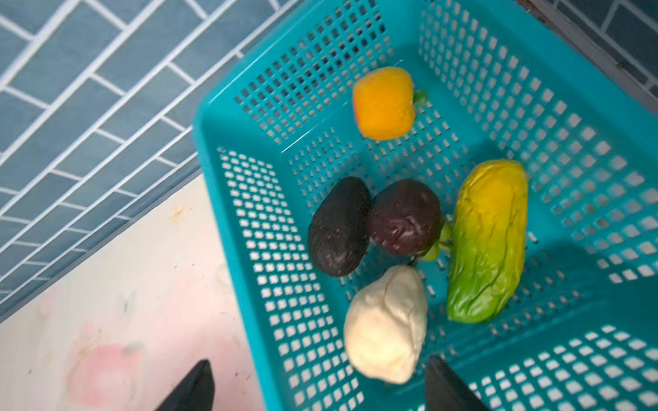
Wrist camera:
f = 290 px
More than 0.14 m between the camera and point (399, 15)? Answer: Yes
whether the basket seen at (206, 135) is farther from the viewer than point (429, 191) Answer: Yes
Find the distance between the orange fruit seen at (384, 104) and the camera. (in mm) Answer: Looks like 270 mm.
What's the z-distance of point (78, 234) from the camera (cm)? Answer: 49.4 cm or so.
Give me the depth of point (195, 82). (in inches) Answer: Its depth is about 13.4 in.
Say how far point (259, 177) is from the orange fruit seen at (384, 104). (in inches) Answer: They're about 6.0 in apart.
